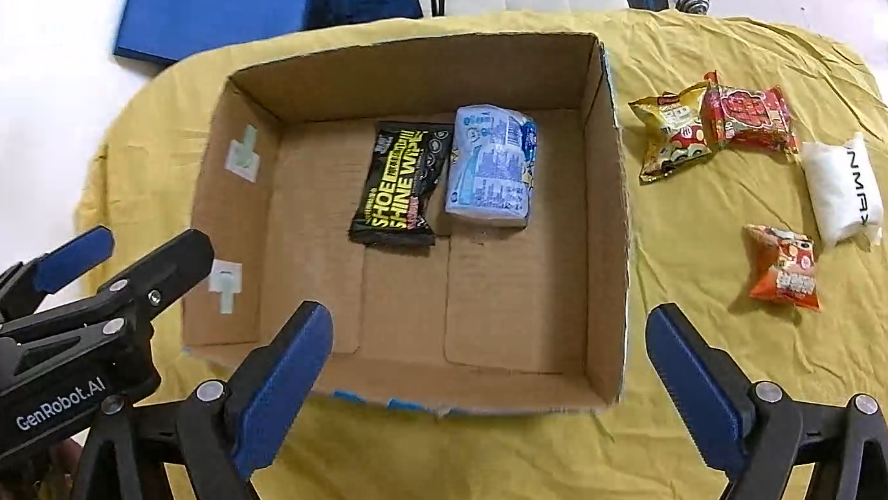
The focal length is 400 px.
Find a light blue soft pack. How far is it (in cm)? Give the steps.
Position in the image: (491, 166)
Opposite edges: (485, 224), (498, 107)
Apparent span = √((498 - 485)² + (224 - 107)²) = 118 px
True span ≈ 9.8 cm
Depth = focal length × true span / apparent span = 400 × 9.8 / 118 = 33.2 cm
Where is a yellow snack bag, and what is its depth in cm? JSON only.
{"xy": [672, 134], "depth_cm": 31.2}
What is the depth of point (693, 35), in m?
0.383
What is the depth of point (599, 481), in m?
0.269
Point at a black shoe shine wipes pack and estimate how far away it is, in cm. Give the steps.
Position in the image: (400, 186)
Opposite edges: (389, 249), (411, 123)
Apparent span = √((411 - 389)² + (249 - 123)²) = 128 px
True span ≈ 12.0 cm
Depth = focal length × true span / apparent span = 400 × 12.0 / 128 = 37.5 cm
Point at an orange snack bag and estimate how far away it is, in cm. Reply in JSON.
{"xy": [786, 270], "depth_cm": 26.5}
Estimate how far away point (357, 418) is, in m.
0.308
